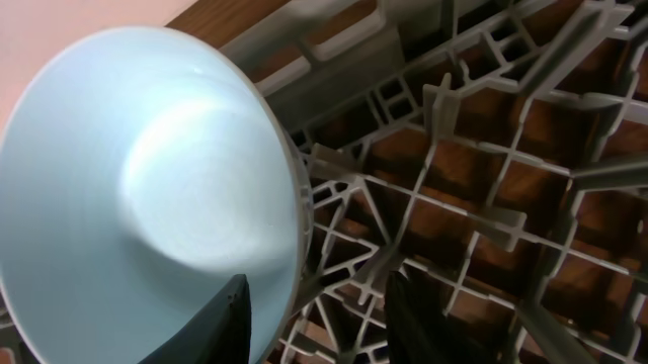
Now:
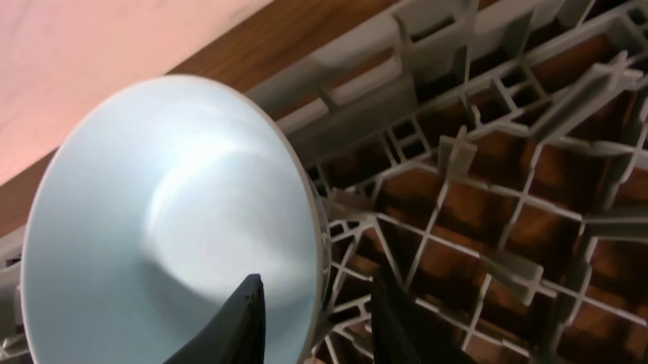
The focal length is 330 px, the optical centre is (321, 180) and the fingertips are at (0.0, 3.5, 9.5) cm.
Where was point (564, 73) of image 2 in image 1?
[556, 24]
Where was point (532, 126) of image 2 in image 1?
[521, 80]
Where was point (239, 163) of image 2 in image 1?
[216, 123]
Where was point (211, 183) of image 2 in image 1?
[189, 144]
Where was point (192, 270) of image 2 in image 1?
[175, 240]
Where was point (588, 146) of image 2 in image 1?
[578, 98]
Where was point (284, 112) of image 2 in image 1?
[264, 70]
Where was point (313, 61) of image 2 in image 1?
[289, 11]
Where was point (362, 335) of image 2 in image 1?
[352, 295]
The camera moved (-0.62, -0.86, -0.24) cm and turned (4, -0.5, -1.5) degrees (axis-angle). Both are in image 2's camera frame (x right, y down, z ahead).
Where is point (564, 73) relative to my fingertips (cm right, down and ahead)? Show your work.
In image 1: (556, 24)
Lens distortion: small
Corrected for the turn = (556, 24) rotated by (-4, 0.5, 1.5) degrees = (557, 56)
Parallax in y = 56 - 73 = -17 px
Pixels from centre = 56 - 180 = -124 px
Depth = (focal length · move down - pixels from centre · move ahead) / parallax = (330 · (-0.86) - (-124) · (-0.24)) / (-17) = (-283.8 - 29.76) / (-17) = -313.56 / (-17) = 18.4 cm
Right of the camera ≈ 13.8 cm
Down from the camera ≈ -6.1 cm
Offset = (right, down, depth) - fingertips = (13.8, -6.1, 18.4) - (0.0, 3.5, 9.5) = (13.8, -9.6, 8.9) cm
Between the fingers? no
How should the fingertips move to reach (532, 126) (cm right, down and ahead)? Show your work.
In image 1: (521, 80)
Lens distortion: small
Corrected for the turn = (521, 80) rotated by (-4, 0.5, 1.5) degrees = (524, 109)
Parallax in y = 109 - 126 = -17 px
Pixels from centre = 109 - 180 = -71 px
Depth = (focal length · move down - pixels from centre · move ahead) / parallax = (330 · (-0.86) - (-71) · (-0.24)) / (-17) = (-283.8 - 17.04) / (-17) = -300.84 / (-17) = 17.7 cm
Right of the camera ≈ 11.5 cm
Down from the camera ≈ -2.9 cm
Offset = (right, down, depth) - fingertips = (11.5, -2.9, 17.7) - (0.0, 3.5, 9.5) = (11.5, -6.4, 8.2) cm
Between the fingers? no
